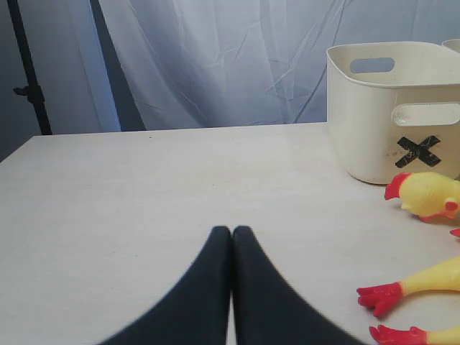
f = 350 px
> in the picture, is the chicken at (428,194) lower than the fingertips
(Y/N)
N
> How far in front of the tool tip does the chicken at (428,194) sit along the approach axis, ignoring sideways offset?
25.0 centimetres
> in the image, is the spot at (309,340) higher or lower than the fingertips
lower
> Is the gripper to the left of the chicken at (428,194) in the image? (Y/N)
Y
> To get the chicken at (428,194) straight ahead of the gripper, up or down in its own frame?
down
